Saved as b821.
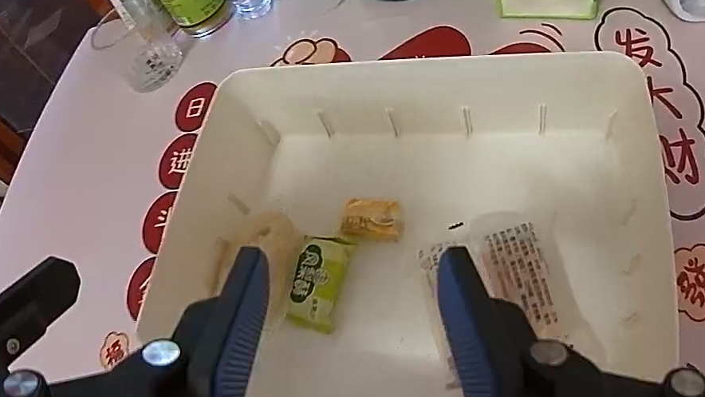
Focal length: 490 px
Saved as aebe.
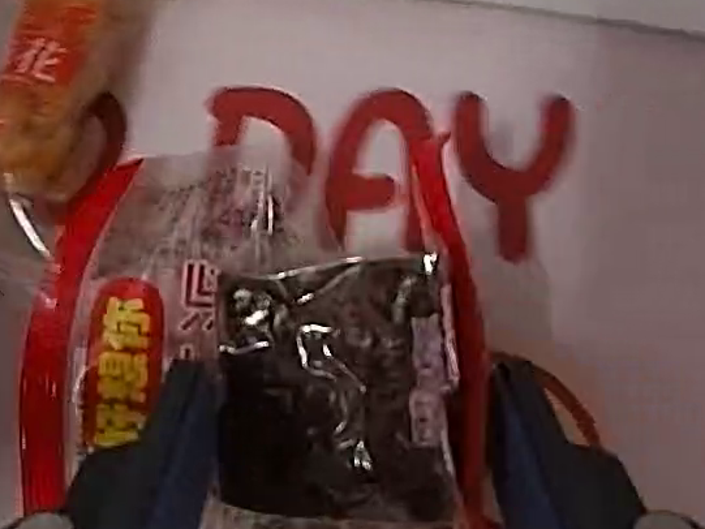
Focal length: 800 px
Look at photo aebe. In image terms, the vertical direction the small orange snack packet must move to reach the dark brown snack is down.
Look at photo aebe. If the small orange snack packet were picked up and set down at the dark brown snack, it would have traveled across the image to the right.
